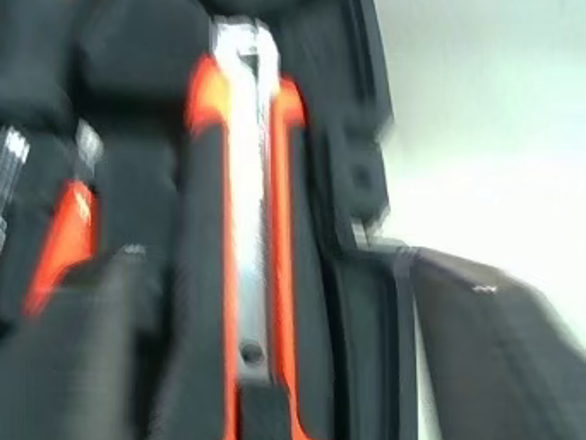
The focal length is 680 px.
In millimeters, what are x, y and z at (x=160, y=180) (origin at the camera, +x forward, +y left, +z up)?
(162, 33, 10)

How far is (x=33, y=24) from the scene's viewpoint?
178mm

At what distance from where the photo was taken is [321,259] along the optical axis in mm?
161

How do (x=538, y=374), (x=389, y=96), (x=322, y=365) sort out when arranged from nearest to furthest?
(x=538, y=374), (x=322, y=365), (x=389, y=96)

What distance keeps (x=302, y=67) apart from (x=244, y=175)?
0.041m

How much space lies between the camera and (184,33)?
0.612ft

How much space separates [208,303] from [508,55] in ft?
0.440

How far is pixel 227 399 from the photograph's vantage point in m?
0.133

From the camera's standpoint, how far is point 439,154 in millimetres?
195

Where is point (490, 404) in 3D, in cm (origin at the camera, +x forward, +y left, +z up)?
(7.4, -2.1, -2.0)

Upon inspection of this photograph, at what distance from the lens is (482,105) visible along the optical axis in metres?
0.207

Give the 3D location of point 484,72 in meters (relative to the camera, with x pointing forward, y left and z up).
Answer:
(0.214, -0.058, 0.045)

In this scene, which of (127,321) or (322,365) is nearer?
(127,321)

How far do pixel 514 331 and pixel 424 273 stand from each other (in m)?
0.023

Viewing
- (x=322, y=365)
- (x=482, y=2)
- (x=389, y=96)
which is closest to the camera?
(x=322, y=365)

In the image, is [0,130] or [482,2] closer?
[0,130]

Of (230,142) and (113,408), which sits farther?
(230,142)

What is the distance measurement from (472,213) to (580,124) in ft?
0.172

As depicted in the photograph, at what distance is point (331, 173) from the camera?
0.168m

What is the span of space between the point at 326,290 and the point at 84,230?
0.190 ft

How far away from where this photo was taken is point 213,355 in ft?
0.448

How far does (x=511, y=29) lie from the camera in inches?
8.91

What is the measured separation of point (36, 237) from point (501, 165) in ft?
0.419
